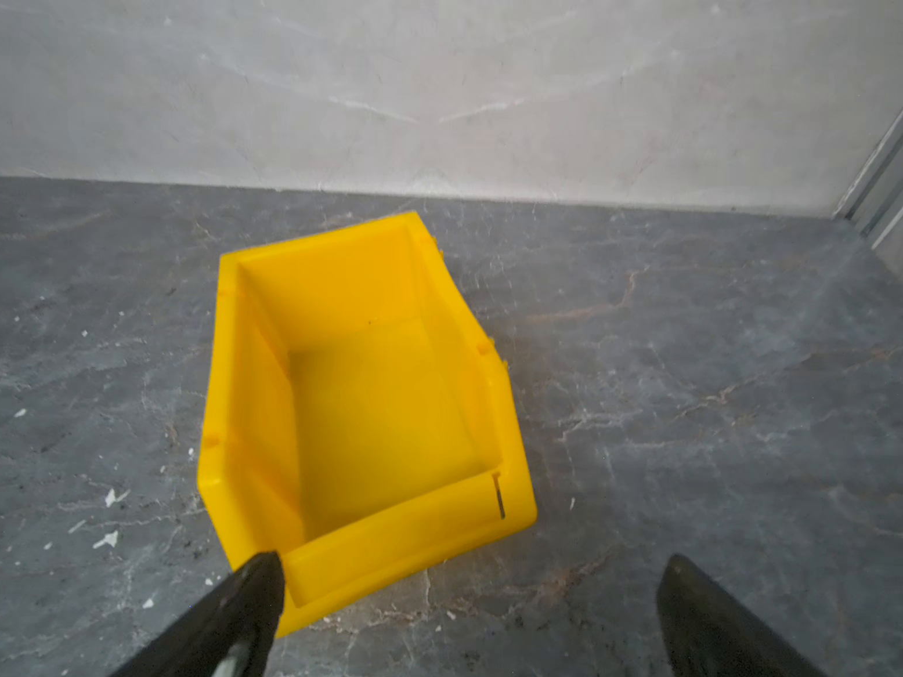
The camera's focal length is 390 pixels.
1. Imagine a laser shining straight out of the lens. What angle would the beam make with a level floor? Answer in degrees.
46
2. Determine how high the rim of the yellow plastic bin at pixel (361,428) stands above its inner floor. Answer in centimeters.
7.6
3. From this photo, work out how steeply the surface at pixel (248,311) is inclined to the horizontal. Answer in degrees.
89
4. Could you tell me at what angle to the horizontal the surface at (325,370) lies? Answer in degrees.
1
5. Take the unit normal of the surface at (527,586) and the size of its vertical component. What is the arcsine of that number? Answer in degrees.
90
